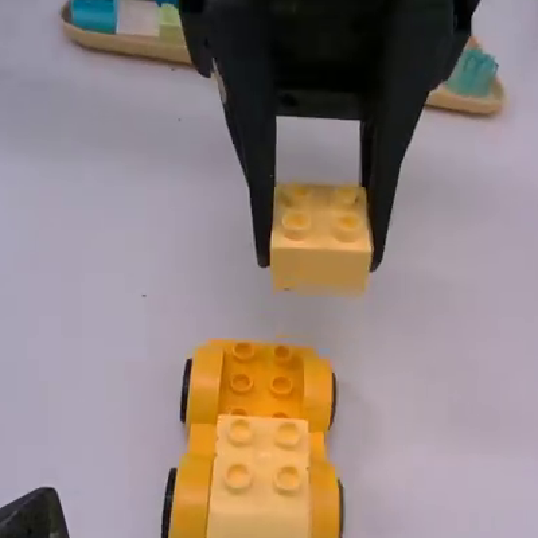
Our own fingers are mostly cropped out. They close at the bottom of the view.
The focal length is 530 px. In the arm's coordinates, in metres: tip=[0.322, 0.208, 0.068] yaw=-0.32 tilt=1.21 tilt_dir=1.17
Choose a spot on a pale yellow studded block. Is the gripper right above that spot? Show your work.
Pale yellow studded block: pixel (320, 236)
Spot straight below the gripper: below the picture
Offset right in the picture ≈ 0.002 m
Offset up in the picture ≈ 0.095 m
Picture right, in the arm's axes = (cos(yaw), sin(yaw)) = (cos(-0.32), sin(-0.32)) = (0.949, -0.315)
Picture up, in the arm's axes = (-sin(yaw), cos(yaw)) = (0.315, 0.949)
Move = offset right × picture right + offset up × picture up = 0.002 × (0.949, -0.315) + 0.095 × (0.315, 0.949) = (0.032, 0.090) m
Goal = tip + move = (0.322, 0.208) + (0.032, 0.090) = (0.354, 0.298) m
Length of the move = √(0.032² + 0.090²) = 0.096 m
Lined up (within 0.02 m)? 0.096 ≥ 0.02, so no
